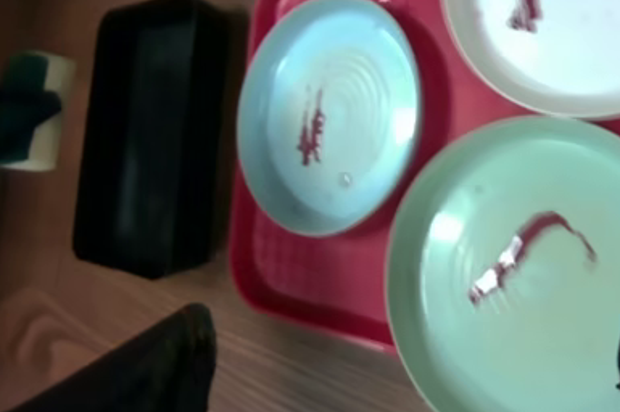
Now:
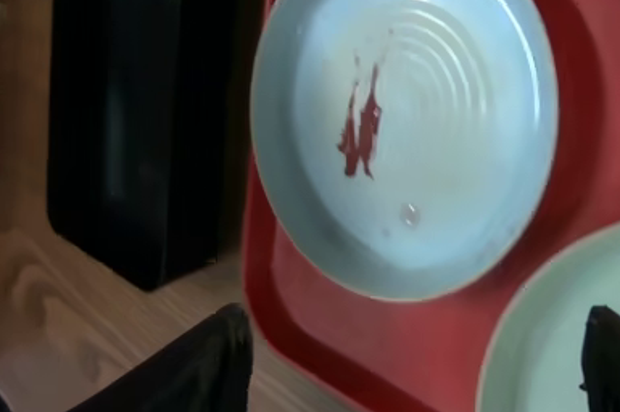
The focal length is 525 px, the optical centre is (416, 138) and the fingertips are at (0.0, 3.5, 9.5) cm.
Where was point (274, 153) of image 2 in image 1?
[255, 160]
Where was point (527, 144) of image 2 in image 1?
[407, 115]
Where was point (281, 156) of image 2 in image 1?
[259, 162]
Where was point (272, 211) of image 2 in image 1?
[254, 199]
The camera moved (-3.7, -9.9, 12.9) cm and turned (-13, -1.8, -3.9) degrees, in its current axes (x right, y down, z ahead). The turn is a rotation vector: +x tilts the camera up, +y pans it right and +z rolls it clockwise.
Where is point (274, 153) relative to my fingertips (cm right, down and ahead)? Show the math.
Match in image 1: (255, 160)
Lens distortion: small
Without the rotation = (255, 160) rotated by (13, 1.8, 3.9) degrees = (273, 30)
Parallax in y = 30 - 153 = -123 px
Pixels from centre = 30 - 138 = -108 px
Depth = (focal length × move down - pixels from centre × move ahead) / parallax = (525 × (-9.9) - (-108) × 12.9) / (-123) = (-5197.5 - (-1393.2)) / (-123) = -3804.3 / (-123) = 30.9 cm
Right of the camera = (x - centre x) × depth / focal length = (274 - 416) × 30.9 / 525 = -8.4 cm
Down from the camera = (y - centre y) × depth / focal length = (153 - 138) × 30.9 / 525 = 0.9 cm
Offset = (right, down, depth) - fingertips = (-8.4, 0.9, 30.9) - (0.0, 3.5, 9.5) = (-8.4, -2.6, 21.4) cm
Between the fingers? no
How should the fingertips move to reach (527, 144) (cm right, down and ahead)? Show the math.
Match in image 1: (407, 115)
Lens distortion: small
Without the rotation = (407, 115) rotated by (13, 1.8, 3.9) degrees = (429, -8)
Parallax in y = -8 - 144 = -152 px
Pixels from centre = -8 - 138 = -146 px
Depth = (focal length × move down - pixels from centre × move ahead) / parallax = (525 × (-9.9) - (-146) × 12.9) / (-152) = (-5197.5 - (-1883.4)) / (-152) = -3314.1 / (-152) = 21.8 cm
Right of the camera = (x - centre x) × depth / focal length = (527 - 416) × 21.8 / 525 = 4.6 cm
Down from the camera = (y - centre y) × depth / focal length = (144 - 138) × 21.8 / 525 = 0.2 cm
Offset = (right, down, depth) - fingertips = (4.6, 0.2, 21.8) - (0.0, 3.5, 9.5) = (4.6, -3.3, 12.3) cm
Between the fingers? no
